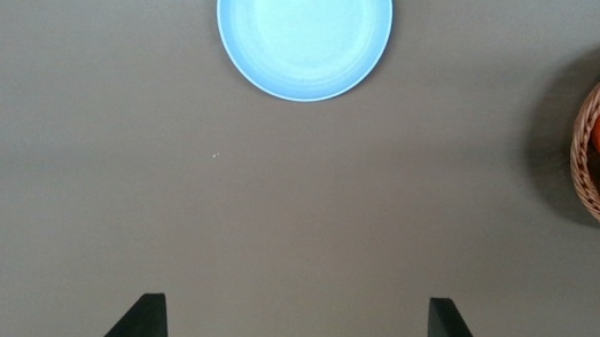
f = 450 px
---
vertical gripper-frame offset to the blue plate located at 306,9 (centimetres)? up: 20.1
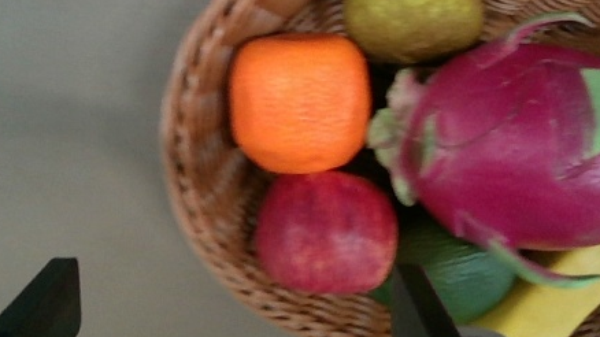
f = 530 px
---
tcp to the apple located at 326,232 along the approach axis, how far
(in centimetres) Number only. 8.6
